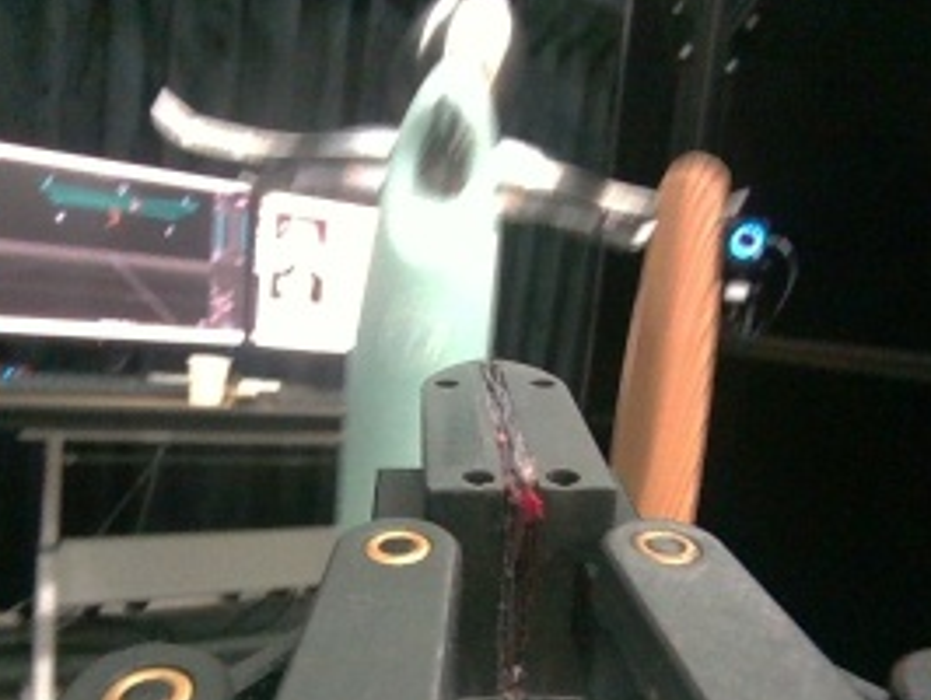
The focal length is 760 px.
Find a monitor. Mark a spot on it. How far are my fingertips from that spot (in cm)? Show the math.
Where the fingertips would meet: at (485, 447), depth ~ 11.2 cm
Monitor: at (99, 250), depth ~ 145.5 cm
Forward = object depth - fingertip depth = 145.5 - 11.2 = 134.3 cm
Right of the fingertips ~ -61.4 cm
Down from the fingertips ~ -29.9 cm
Straight-line distance = sqrt(forward**2 + right**2 + down**2) = sqrt(134.3**2 + (-61.4)**2 + (-29.9)**2) = 150.7 cm
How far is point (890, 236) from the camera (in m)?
1.226
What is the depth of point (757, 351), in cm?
137.1
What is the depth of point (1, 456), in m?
1.816
